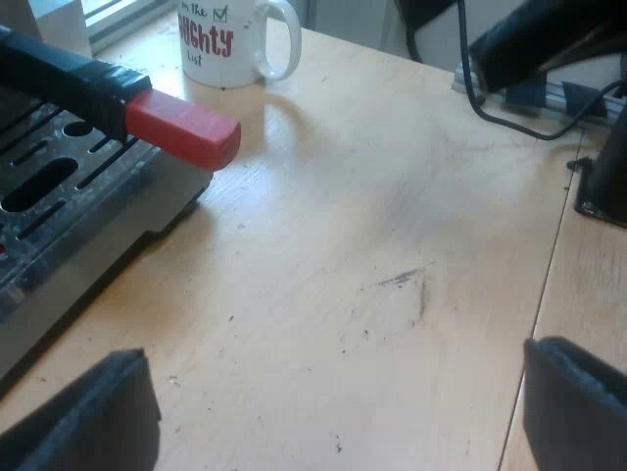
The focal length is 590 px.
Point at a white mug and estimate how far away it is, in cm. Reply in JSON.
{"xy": [222, 31], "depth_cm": 52.2}
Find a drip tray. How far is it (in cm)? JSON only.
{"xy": [83, 193], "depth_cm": 35.6}
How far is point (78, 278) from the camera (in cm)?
33.8
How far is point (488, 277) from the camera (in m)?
0.422
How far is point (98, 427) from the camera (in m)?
0.094
